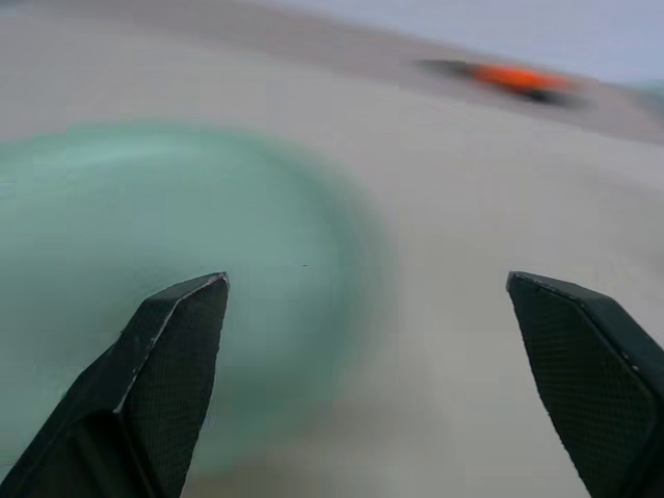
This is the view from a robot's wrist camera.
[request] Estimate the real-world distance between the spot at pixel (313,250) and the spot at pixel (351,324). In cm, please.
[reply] Somewhere around 5.1 cm.
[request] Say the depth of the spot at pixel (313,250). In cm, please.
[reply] 20.5 cm.
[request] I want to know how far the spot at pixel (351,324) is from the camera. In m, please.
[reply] 0.168 m, roughly.
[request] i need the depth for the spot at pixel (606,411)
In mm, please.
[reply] I'd estimate 66 mm.
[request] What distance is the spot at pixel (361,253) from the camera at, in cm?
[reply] Depth: 20.9 cm.
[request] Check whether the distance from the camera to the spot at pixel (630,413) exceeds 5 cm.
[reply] Yep.
